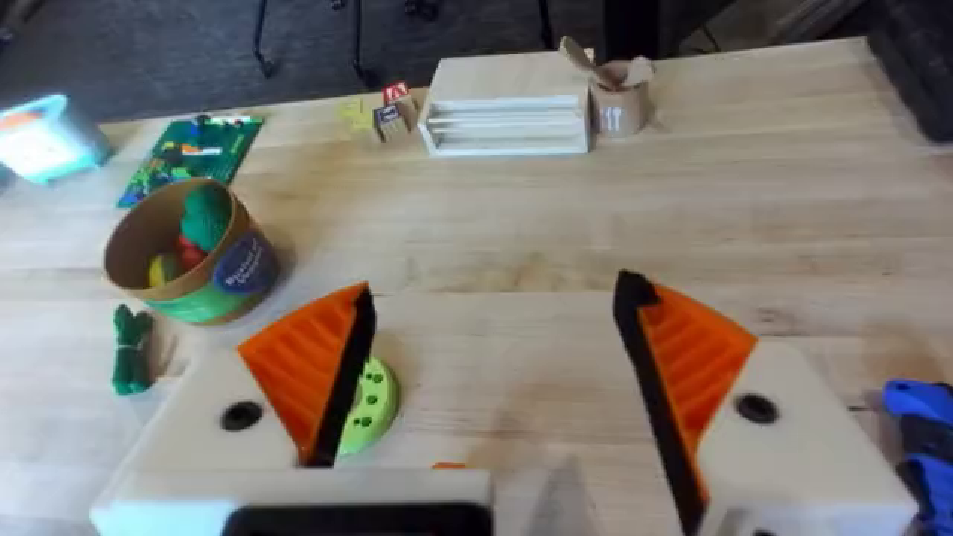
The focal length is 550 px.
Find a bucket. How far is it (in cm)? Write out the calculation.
Pixel: (224, 288)
Edge pixels: (138, 204), (245, 311)
Size in pixels = √((245 − 138)² + (311 − 204)²) = 151 px
Real size ≈ 16.0 cm
Distance = focal length × real size ÷ size in pixels = 550 × 16.0 ÷ 151 = 58.3 cm
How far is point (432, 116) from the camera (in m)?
0.638
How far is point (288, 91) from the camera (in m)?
2.269
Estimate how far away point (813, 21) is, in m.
1.820
